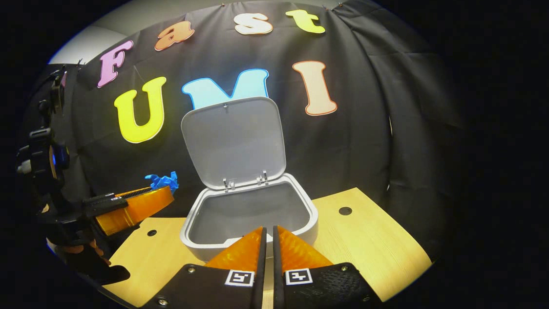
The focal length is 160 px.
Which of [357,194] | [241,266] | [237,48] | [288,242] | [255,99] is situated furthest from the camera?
[357,194]

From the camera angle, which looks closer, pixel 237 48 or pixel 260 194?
pixel 260 194

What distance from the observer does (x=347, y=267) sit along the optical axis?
0.06 m

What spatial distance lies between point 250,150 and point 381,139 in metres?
0.76

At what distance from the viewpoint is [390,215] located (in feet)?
2.32

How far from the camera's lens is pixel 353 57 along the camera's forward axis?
0.61 metres

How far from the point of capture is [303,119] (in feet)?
2.07

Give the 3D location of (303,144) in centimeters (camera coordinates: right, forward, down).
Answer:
(12.0, 65.0, -4.8)

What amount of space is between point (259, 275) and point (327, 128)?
0.67 metres

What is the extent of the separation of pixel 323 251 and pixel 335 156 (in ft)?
1.53

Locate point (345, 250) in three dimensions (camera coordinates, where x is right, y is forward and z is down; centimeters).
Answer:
(21.7, 35.0, 31.9)

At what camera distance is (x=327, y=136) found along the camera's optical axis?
0.66 metres

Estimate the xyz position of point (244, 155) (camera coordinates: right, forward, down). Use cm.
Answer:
(-6.2, 32.2, 0.2)

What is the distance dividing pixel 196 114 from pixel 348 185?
29.95 inches

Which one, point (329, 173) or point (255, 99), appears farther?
point (329, 173)

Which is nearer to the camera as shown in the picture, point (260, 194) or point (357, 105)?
point (260, 194)

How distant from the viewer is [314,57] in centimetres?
58.2

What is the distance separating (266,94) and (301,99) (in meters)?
0.14

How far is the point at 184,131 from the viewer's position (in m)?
0.28

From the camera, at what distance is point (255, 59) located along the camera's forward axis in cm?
54.3

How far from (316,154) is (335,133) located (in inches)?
5.44

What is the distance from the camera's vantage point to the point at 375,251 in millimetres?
306

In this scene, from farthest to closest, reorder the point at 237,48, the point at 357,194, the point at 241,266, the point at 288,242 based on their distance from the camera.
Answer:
1. the point at 357,194
2. the point at 237,48
3. the point at 288,242
4. the point at 241,266
